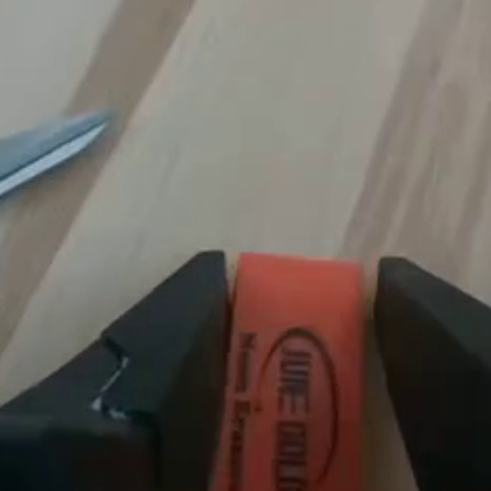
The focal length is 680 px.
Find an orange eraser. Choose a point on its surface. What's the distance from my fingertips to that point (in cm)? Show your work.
Where the fingertips would meet: pixel (305, 279), depth ≈ 10.9 cm
Orange eraser: pixel (290, 456), depth ≈ 7.6 cm
Ahead = object depth - fingertip depth = 7.6 - 10.9 = -3.3 cm
Right of the fingertips ≈ -0.5 cm
Down from the fingertips ≈ 1.4 cm
Total distance = √(ahead² + right² + down²) = √((-3.3)² + (-0.5)² + 1.4²) = 3.6 cm
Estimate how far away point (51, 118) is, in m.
0.095
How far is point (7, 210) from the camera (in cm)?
8.5
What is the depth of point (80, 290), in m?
0.082
